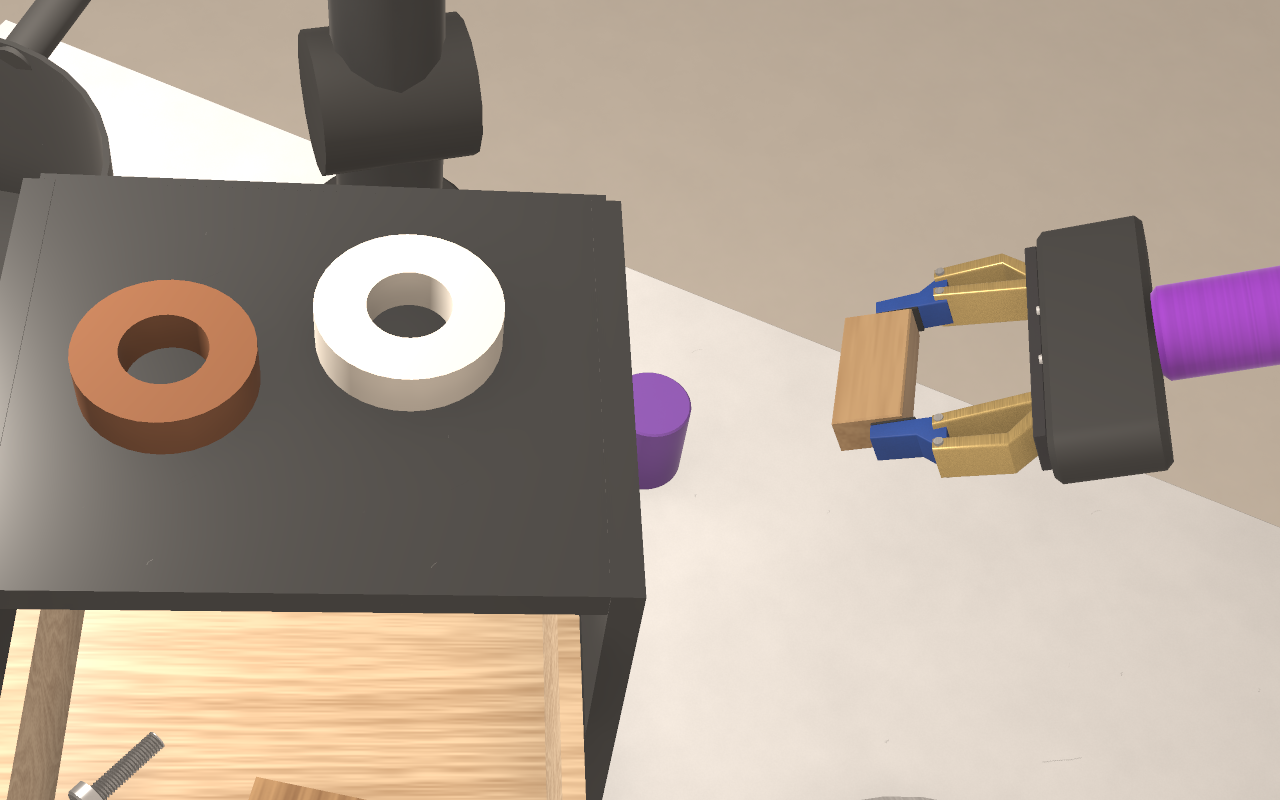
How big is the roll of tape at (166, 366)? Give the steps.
True size ≈ 6.4 cm
Endpoints: (73, 384), (257, 349)
Size in pixels = √((257 - 73)² + (384 - 349)²) = 187 px
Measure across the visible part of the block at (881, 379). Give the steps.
True size ≈ 3.7 cm
Endpoints: (838, 376), (915, 383)
Size in pixels = √((915 - 838)² + (383 - 376)²) = 77 px
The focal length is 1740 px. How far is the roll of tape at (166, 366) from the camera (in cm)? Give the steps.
Depth = focal length × true size / size in pixels = 1740 × 6.4 / 187 = 59.6 cm
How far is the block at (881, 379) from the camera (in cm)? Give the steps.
Depth = focal length × true size / size in pixels = 1740 × 3.7 / 77 = 83.6 cm
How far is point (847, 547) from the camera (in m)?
0.893
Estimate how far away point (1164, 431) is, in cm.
74.3
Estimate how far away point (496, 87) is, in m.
2.074
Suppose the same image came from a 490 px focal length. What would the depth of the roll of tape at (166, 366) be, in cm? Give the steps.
Depth = focal length × true size / size in pixels = 490 × 6.4 / 187 = 16.8 cm
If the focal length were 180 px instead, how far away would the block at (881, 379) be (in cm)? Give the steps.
Depth = focal length × true size / size in pixels = 180 × 3.7 / 77 = 8.6 cm
